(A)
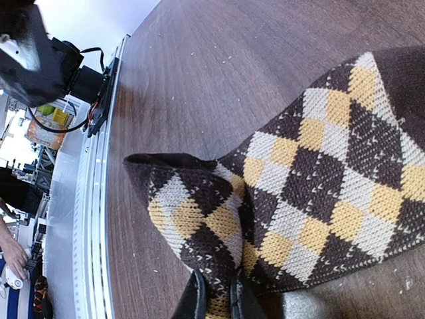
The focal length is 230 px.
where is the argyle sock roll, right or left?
right
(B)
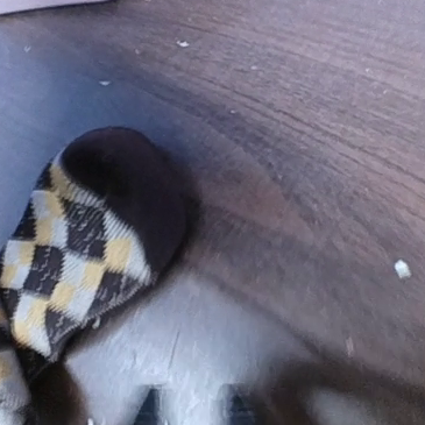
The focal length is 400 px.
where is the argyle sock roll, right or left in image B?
left
